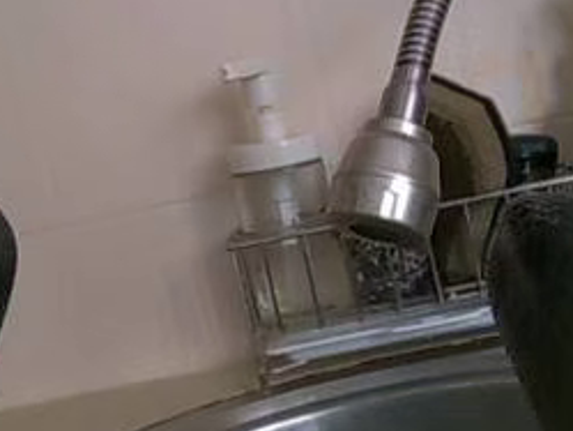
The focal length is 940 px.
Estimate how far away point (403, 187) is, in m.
0.334
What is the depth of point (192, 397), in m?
0.545
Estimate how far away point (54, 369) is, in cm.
61.3
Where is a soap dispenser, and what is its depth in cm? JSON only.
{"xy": [274, 164], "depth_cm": 53.3}
